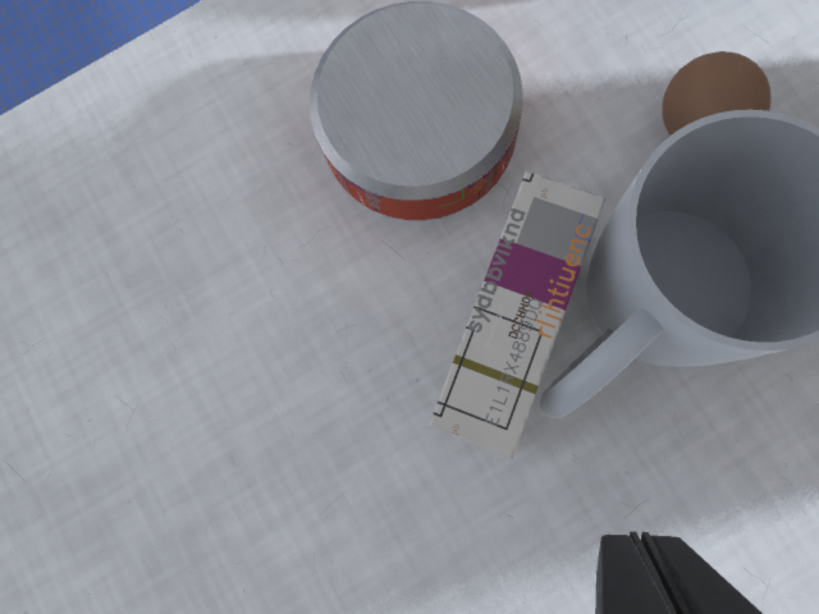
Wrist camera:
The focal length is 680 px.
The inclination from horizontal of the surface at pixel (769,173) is 89 degrees.
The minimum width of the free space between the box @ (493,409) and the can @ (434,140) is 0.017 metres.
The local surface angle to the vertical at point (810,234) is 1 degree.
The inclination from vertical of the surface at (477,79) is 90 degrees.
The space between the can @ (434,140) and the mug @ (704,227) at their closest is 0.047 metres.
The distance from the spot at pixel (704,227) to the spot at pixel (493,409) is 0.130 metres.
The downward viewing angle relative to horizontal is 79 degrees.
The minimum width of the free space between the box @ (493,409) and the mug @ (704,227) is 0.004 metres.
